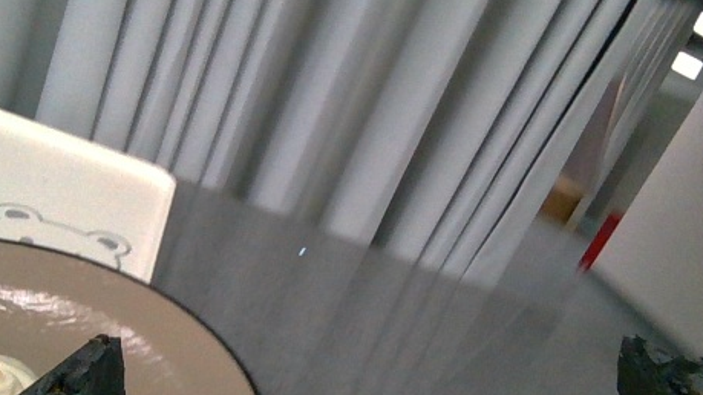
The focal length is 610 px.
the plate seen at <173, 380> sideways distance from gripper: Left: 75 millimetres
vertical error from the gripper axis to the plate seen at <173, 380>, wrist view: Down: 149 millimetres
